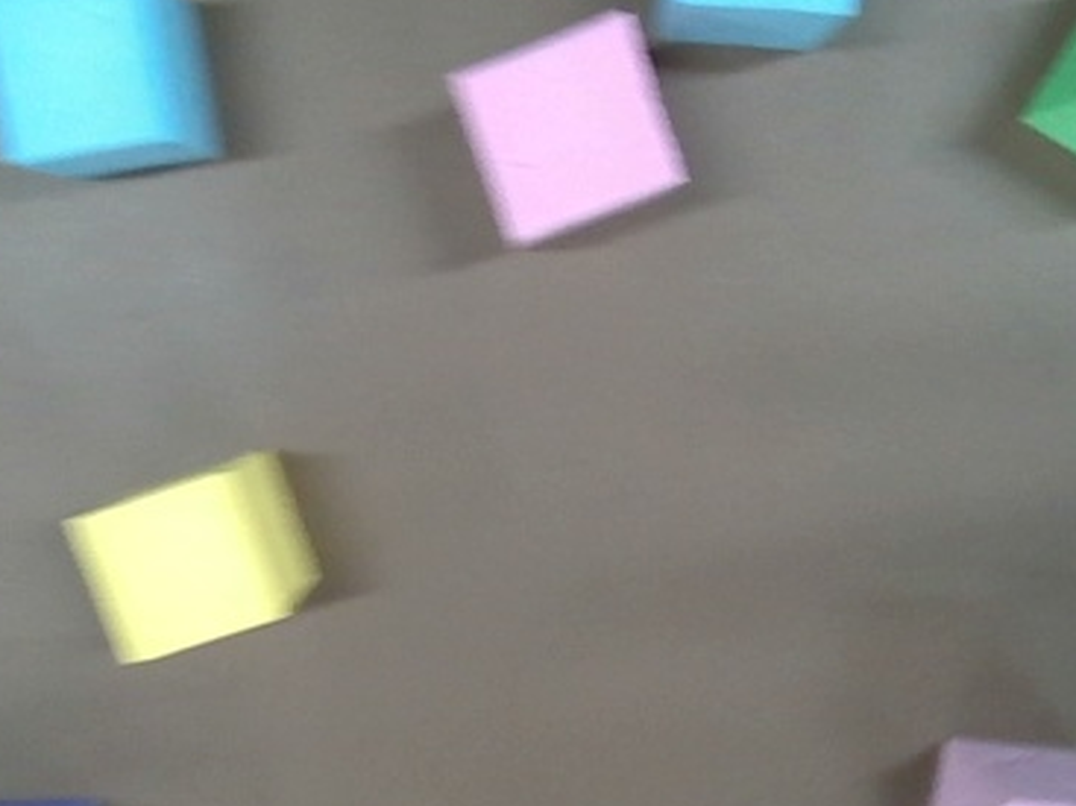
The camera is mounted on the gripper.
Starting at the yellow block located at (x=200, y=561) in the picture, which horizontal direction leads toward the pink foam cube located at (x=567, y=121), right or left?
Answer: Right.
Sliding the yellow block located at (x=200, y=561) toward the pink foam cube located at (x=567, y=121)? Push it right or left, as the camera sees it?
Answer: Right.
